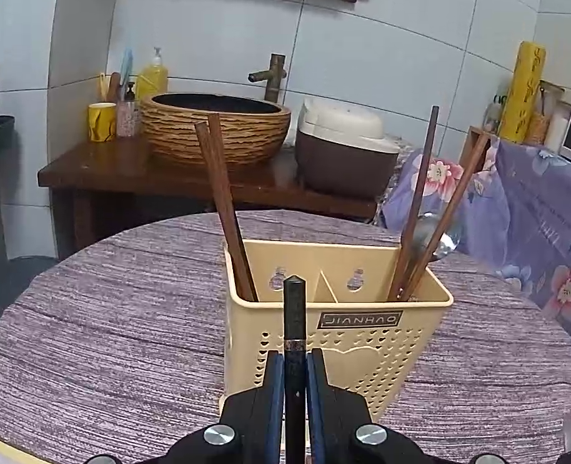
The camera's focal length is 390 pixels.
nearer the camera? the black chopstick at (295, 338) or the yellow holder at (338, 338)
The black chopstick
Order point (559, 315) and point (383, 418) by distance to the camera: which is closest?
Point (383, 418)
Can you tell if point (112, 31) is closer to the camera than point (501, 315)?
No
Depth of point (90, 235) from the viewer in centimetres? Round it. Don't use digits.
Eighty-four centimetres
